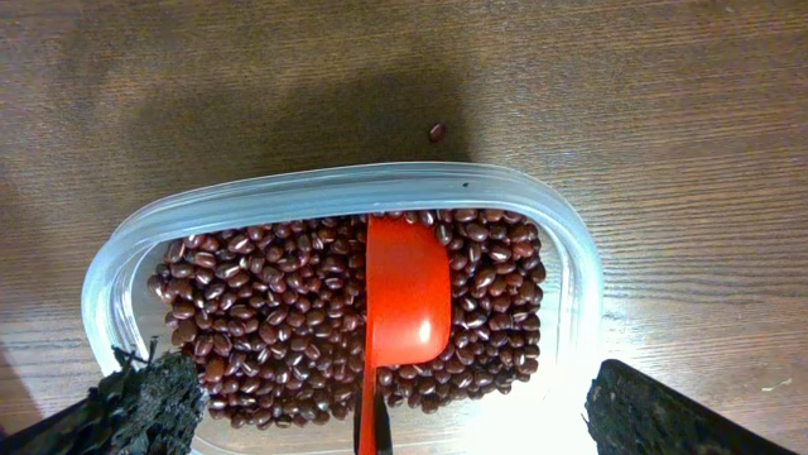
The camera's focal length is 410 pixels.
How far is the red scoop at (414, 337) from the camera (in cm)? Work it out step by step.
Actual size: about 3.0 cm
Edge pixels: (365, 335), (449, 339)
Apparent size = sqrt((449 - 365)^2 + (339 - 335)^2) = 84 px
Distance = focal length * actual size / apparent size = 410 * 3.0 / 84 = 14.6 cm
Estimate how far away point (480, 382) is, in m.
0.160
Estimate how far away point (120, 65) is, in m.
0.166
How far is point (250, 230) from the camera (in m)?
0.141
